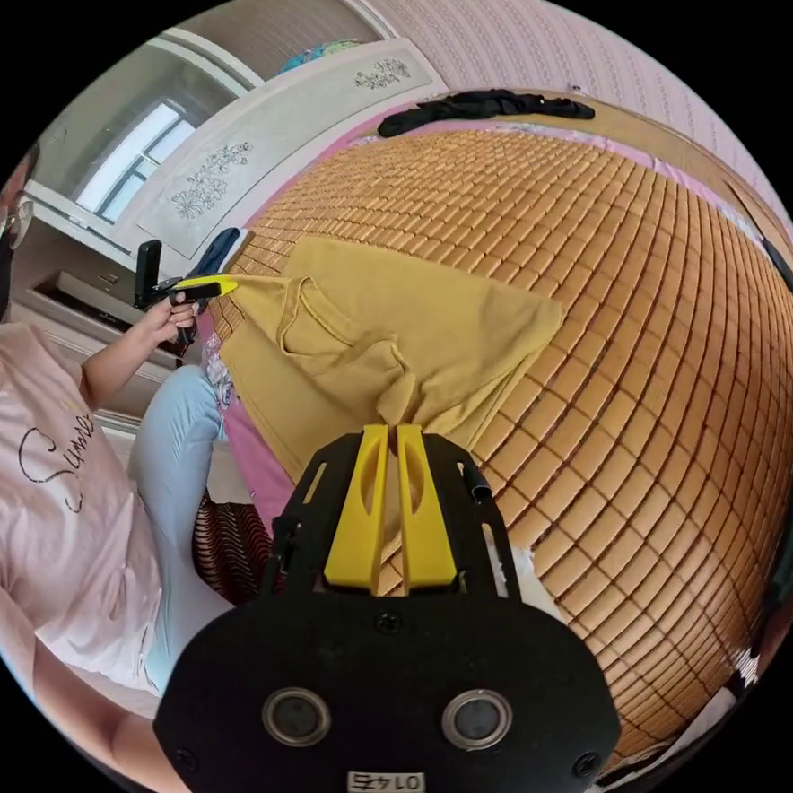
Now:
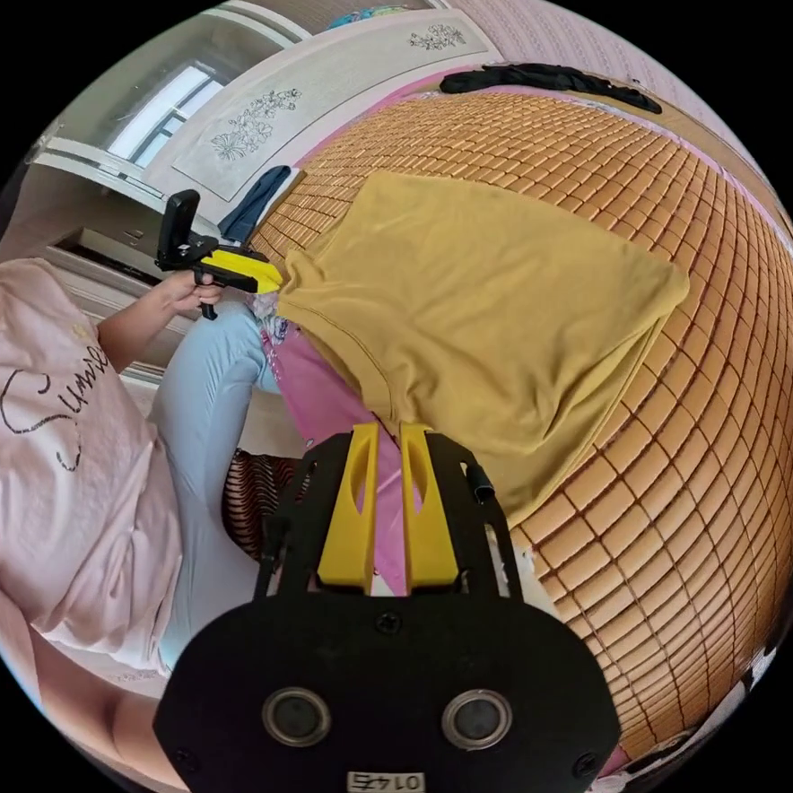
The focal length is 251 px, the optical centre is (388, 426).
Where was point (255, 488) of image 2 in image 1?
[220, 533]
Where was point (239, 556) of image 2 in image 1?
[208, 592]
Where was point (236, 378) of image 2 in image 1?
[197, 437]
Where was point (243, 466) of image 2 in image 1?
[209, 514]
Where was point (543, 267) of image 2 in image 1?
[415, 332]
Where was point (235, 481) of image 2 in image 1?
[202, 528]
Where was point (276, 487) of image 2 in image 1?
[239, 532]
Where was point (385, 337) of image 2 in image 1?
[294, 409]
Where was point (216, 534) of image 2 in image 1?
[187, 573]
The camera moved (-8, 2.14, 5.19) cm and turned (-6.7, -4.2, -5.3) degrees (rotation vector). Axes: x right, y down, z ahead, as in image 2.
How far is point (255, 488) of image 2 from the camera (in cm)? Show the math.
In image 1: (220, 533)
Lens distortion: too large to triangulate
Depth ≈ 38.8 cm
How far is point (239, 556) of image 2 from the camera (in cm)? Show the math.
In image 1: (208, 592)
Lens distortion: too large to triangulate
Depth ≈ 27.8 cm
